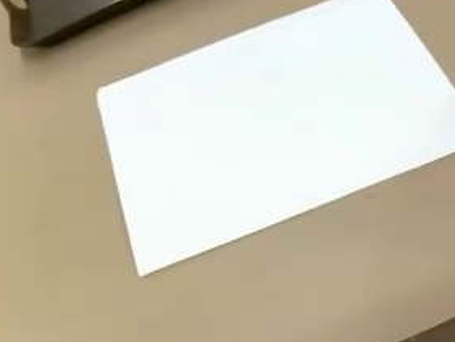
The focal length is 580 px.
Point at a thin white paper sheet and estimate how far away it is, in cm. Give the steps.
Location: (325, 102)
Opposite edges: (119, 184), (433, 58)
Size in the image = √((433 − 119)² + (184 − 58)²) = 338 px
Actual size ≈ 29.8 cm
Depth = focal length × actual size / size in the image = 580 × 29.8 / 338 = 51.1 cm
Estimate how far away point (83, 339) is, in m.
0.435
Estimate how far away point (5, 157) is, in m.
0.548
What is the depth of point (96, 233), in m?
0.479
